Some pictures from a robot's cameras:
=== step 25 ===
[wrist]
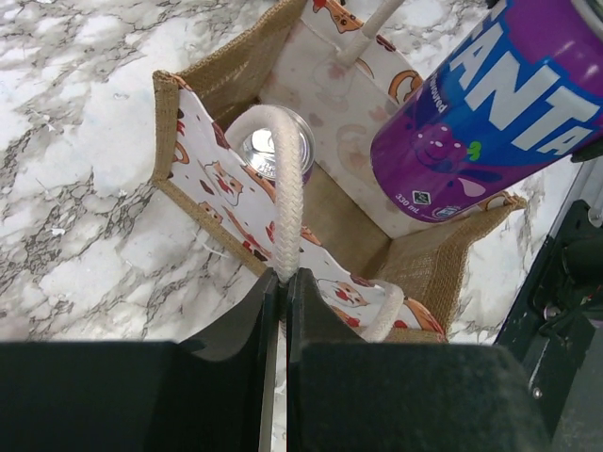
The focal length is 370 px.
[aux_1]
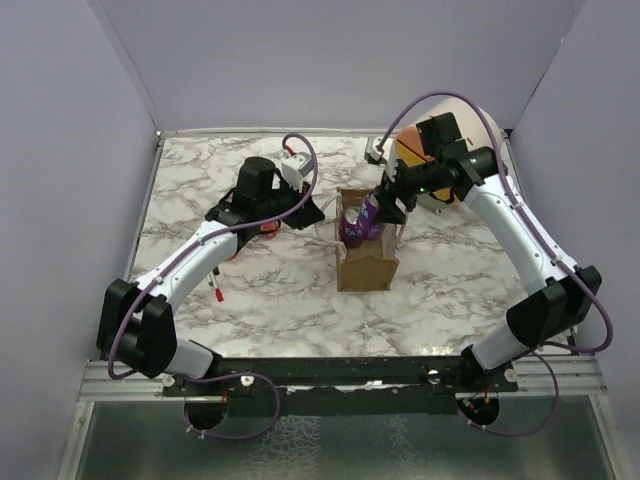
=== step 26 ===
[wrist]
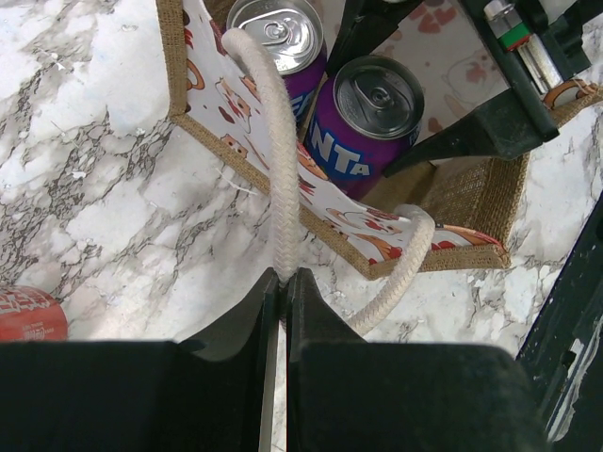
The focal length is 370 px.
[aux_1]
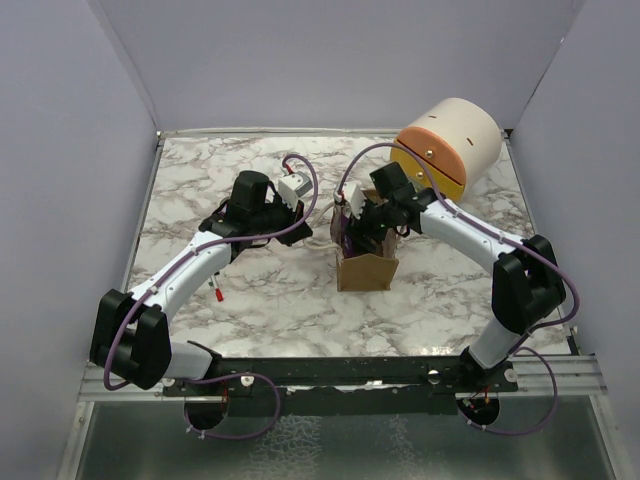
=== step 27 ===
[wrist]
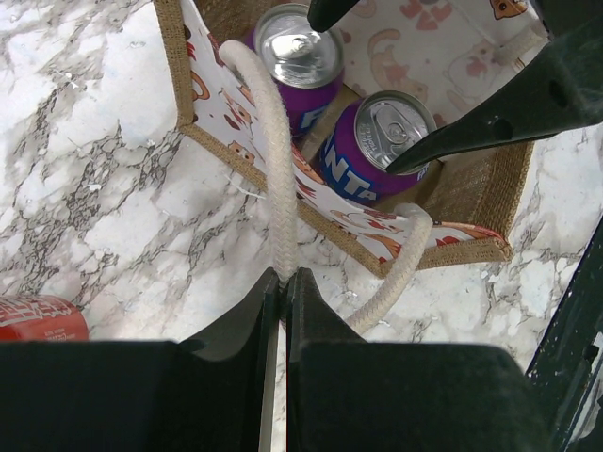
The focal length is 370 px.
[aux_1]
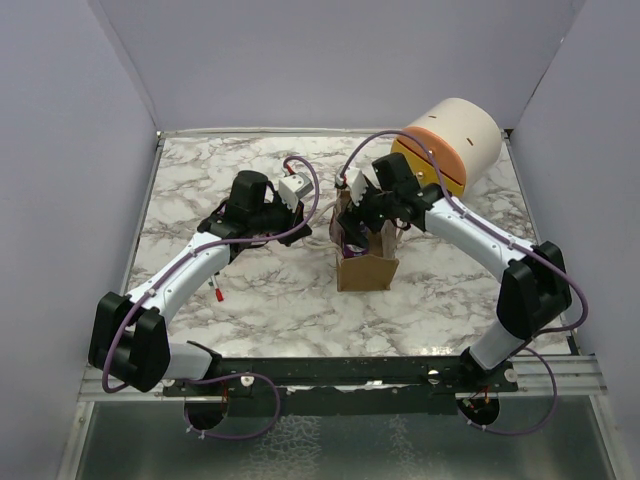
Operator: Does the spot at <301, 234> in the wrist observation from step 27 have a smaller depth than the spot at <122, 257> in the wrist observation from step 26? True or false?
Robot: false
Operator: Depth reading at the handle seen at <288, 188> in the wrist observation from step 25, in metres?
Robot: 0.125 m
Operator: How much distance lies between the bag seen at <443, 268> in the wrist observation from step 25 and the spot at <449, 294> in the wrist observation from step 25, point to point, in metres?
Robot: 0.023 m
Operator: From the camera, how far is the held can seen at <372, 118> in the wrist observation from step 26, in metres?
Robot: 0.208 m
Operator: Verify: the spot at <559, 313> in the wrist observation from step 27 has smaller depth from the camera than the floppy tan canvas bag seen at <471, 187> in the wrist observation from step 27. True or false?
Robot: false
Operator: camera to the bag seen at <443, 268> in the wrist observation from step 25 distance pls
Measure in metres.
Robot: 0.239 m
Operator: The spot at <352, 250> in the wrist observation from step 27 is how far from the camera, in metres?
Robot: 0.316 m
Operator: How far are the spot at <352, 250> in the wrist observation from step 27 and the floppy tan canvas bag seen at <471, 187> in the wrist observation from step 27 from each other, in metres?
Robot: 0.117 m
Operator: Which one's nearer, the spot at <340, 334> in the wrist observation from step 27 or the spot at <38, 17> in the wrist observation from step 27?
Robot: the spot at <340, 334> in the wrist observation from step 27
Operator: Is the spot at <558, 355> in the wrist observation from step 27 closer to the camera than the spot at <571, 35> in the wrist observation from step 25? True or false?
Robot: false
